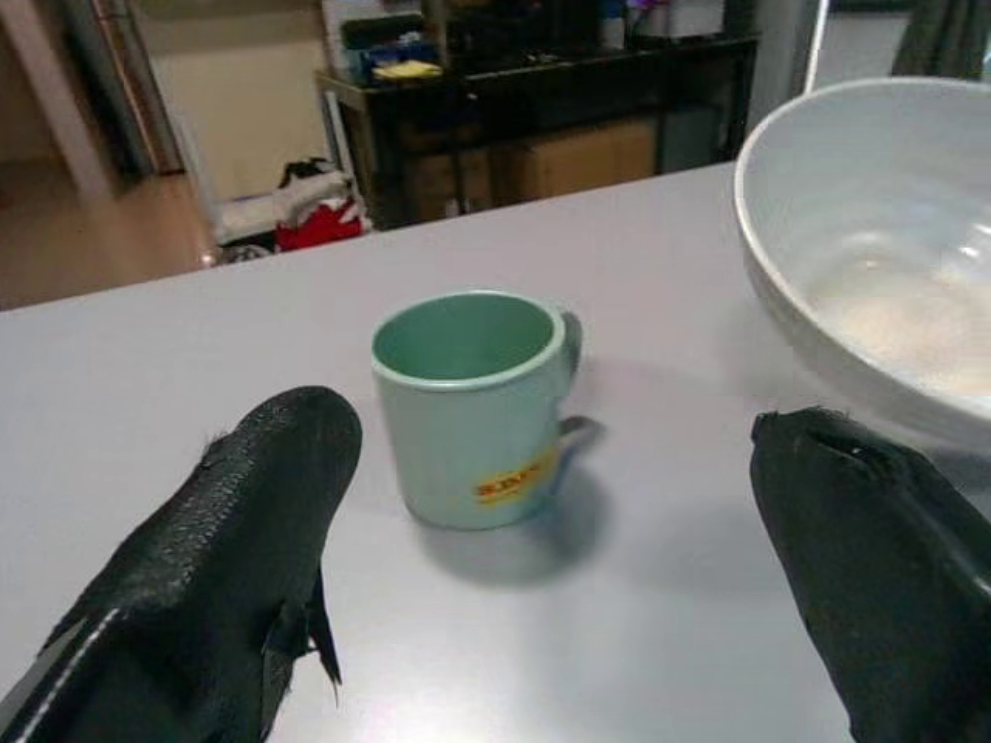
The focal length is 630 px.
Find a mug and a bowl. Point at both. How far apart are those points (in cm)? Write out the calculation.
Mug: at (459, 449), depth ~ 24.1 cm
Bowl: at (861, 186), depth ~ 24.9 cm
Difference across the image ~ 19.1 cm
Depth difference = 24.9 - 24.1 = 0.8 cm
Distance = sqrt(difference across the image**2 + depth difference**2) = sqrt(19.1**2 + 0.8**2) = 19.1 cm
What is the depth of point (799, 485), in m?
0.085
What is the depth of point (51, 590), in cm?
26.3
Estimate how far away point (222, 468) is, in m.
0.070
